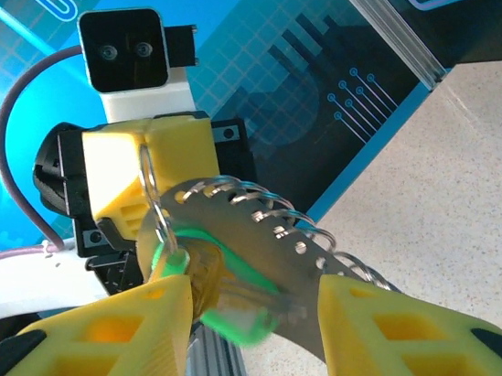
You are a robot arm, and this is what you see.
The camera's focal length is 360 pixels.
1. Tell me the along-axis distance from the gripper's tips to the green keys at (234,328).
0.9 cm.
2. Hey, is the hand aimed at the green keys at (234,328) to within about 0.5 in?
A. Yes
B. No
B
